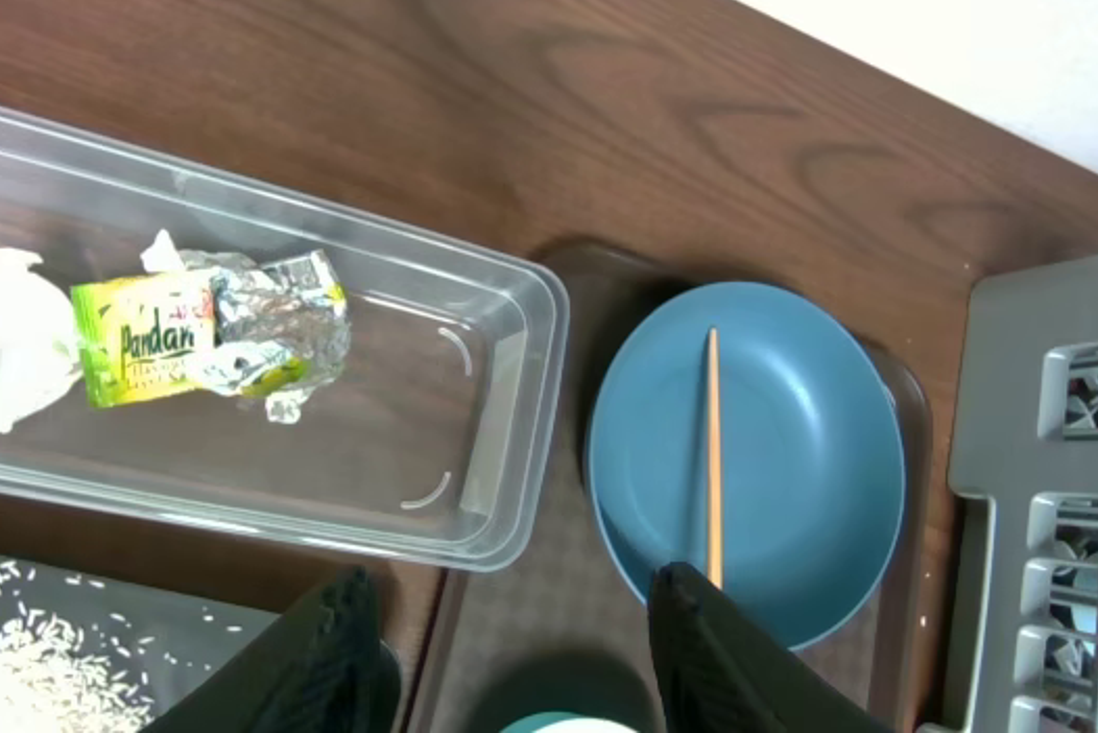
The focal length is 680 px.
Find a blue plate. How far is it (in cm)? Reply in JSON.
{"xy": [810, 441], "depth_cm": 42.5}
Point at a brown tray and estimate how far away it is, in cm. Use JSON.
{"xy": [537, 646], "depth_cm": 36.8}
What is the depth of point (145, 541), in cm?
32.5
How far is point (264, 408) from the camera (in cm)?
34.8
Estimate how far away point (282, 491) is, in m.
0.344
